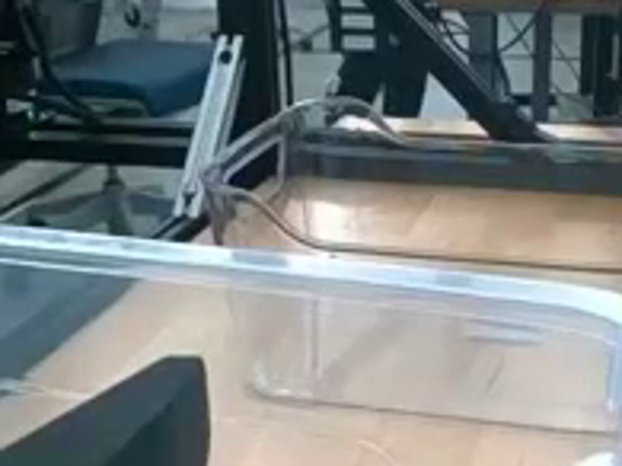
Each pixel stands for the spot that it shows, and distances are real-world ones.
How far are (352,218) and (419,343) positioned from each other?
0.479 m

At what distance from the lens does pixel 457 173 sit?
776 millimetres

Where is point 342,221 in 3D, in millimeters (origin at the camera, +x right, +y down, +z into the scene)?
(24, -8, 724)

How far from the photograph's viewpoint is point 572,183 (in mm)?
744

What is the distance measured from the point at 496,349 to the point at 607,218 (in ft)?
1.607

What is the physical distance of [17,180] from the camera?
0.939 metres

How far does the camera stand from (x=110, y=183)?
2.913 feet

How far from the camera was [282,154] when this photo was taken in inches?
32.24

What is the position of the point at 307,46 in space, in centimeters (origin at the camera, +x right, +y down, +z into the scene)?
(-0.1, -15.9, 89.5)

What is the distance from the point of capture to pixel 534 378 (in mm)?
235

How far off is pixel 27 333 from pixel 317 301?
92 millimetres

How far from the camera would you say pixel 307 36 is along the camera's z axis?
885 millimetres

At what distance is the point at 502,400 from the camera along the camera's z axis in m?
0.241

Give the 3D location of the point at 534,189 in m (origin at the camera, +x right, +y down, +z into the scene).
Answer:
(0.166, -0.032, 0.755)

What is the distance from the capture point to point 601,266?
61.6 centimetres
